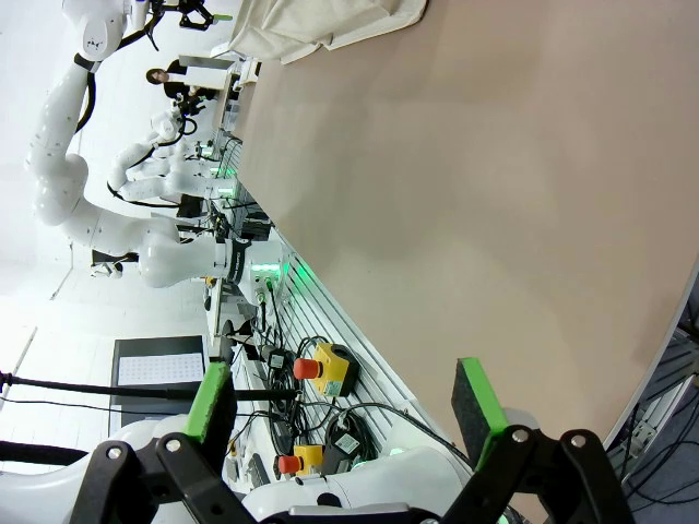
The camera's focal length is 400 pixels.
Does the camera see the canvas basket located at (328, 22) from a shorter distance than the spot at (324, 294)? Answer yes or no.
Yes.

